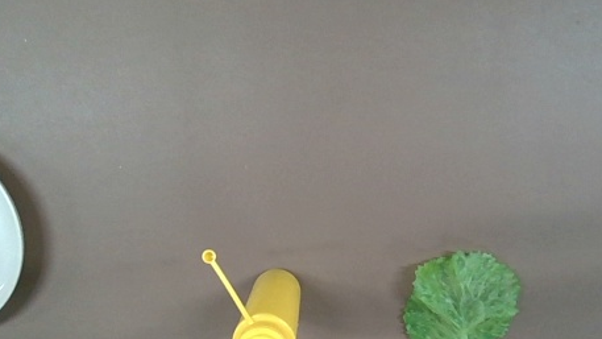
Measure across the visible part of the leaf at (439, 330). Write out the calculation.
True size ≈ 9.6 cm
Edge pixels: (406, 327), (500, 336)
Size in the image = sqrt((500 - 406)^2 + (336 - 327)^2) = 94 px
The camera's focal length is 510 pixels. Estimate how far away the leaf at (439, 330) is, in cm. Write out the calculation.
Distance = focal length * true size / size in the image = 510 * 9.6 / 94 = 52.1 cm
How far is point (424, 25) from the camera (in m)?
0.47
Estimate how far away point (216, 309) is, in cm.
52.0
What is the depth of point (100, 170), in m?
0.49
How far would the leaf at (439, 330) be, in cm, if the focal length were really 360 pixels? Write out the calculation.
Distance = focal length * true size / size in the image = 360 * 9.6 / 94 = 36.8 cm
